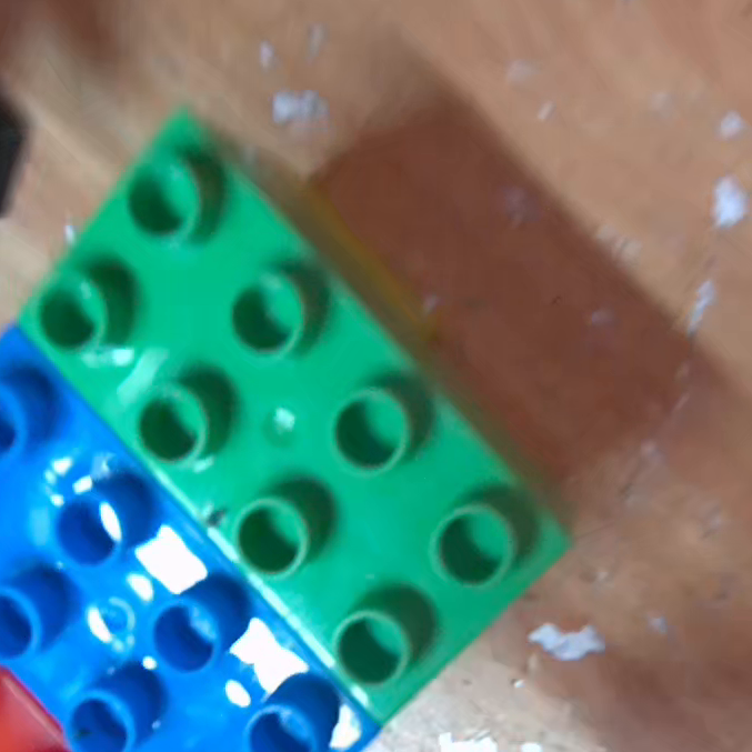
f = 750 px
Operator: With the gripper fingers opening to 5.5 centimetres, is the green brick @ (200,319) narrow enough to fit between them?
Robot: Yes.
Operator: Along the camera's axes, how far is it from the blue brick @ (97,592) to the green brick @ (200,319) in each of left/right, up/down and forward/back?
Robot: 1.7 centimetres to the right, 3.1 centimetres up and 1.0 centimetres back.
